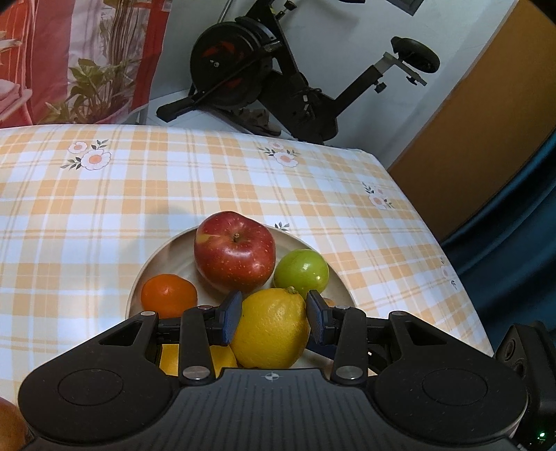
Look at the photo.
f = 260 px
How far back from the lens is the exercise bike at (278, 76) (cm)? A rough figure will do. 100 cm
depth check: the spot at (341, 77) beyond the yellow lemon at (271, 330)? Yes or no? yes
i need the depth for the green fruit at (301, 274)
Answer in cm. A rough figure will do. 21 cm
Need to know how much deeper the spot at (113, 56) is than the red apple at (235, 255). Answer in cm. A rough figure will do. 32 cm
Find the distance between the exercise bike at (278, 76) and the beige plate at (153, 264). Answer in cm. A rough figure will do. 110 cm
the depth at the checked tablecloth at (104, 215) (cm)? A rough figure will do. 21 cm
